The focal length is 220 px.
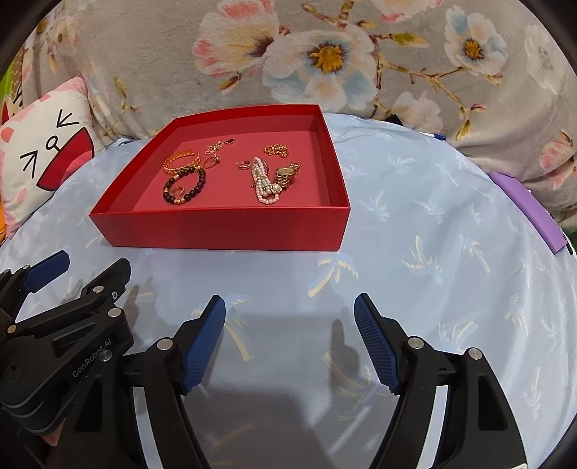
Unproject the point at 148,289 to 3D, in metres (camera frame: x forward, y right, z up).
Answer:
(0.155, -0.118, -0.039)

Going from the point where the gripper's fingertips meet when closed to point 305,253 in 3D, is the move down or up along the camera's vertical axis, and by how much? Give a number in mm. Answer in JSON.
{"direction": "up", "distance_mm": 27}

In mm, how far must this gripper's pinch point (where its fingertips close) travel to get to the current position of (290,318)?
21

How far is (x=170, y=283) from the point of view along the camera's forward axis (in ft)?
0.527

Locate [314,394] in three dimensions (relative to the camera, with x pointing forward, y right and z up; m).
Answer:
(0.107, 0.014, -0.088)

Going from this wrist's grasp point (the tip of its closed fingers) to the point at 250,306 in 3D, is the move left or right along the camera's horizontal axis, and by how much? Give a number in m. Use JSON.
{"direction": "left", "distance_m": 0.029}

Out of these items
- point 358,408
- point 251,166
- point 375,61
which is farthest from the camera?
point 375,61

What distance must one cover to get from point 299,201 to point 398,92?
35.7cm

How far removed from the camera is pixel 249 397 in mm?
104

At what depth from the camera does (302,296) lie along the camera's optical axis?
0.157 meters

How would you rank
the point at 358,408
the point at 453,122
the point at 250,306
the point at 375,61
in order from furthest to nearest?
the point at 453,122, the point at 375,61, the point at 250,306, the point at 358,408

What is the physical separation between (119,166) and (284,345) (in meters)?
0.432

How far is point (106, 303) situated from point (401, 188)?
30.9cm

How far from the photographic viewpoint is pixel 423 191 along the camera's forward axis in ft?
0.832

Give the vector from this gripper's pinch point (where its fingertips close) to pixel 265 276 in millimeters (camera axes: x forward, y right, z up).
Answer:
(40, -20, 11)

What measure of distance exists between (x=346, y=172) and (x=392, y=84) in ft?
0.859

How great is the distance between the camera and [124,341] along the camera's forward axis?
2.82 inches

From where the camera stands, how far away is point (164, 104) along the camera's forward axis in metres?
0.385

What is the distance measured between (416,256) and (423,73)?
0.387 m

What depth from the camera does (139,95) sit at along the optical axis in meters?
0.351

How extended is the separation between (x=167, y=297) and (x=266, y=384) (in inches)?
3.89

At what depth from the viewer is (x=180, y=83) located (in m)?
0.347

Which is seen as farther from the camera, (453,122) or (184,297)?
(453,122)

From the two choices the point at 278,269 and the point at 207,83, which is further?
the point at 207,83

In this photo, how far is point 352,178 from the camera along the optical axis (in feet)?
0.884

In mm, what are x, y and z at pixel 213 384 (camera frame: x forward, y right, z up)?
(109, -46, -85)

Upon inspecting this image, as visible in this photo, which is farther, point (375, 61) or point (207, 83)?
point (207, 83)
